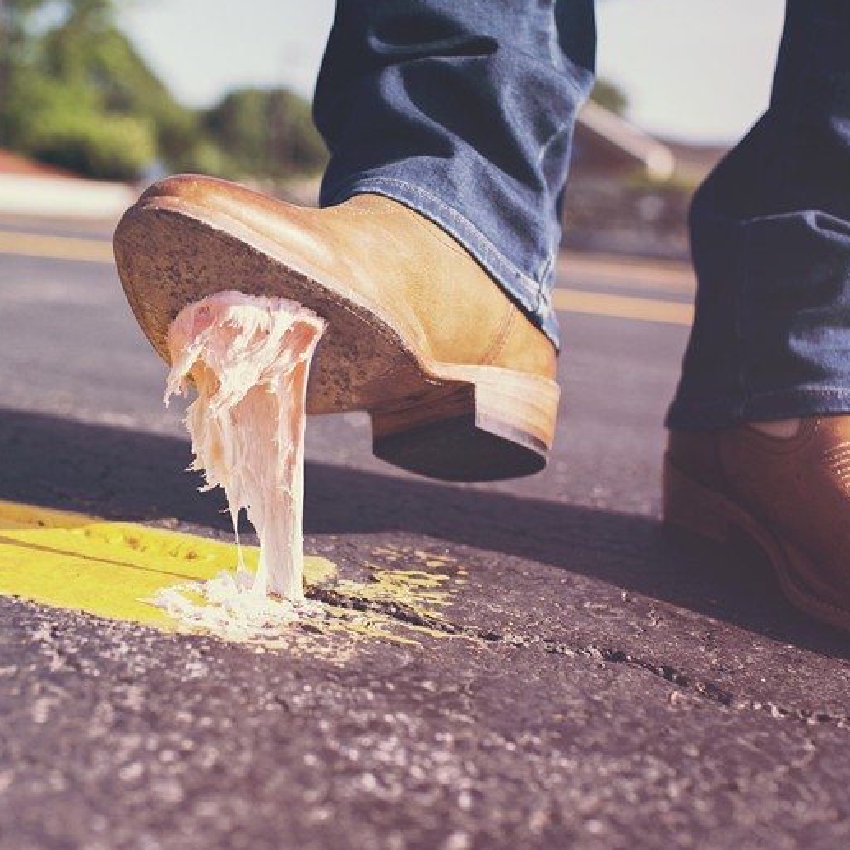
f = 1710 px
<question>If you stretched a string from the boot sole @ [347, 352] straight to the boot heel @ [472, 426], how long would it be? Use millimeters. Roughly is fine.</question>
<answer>Around 108 mm, point to point.</answer>
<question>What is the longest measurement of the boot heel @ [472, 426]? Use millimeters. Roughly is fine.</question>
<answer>Somewhere around 103 mm.</answer>
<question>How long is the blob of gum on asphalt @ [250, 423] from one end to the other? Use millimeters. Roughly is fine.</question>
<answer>I'd say 150 mm.</answer>
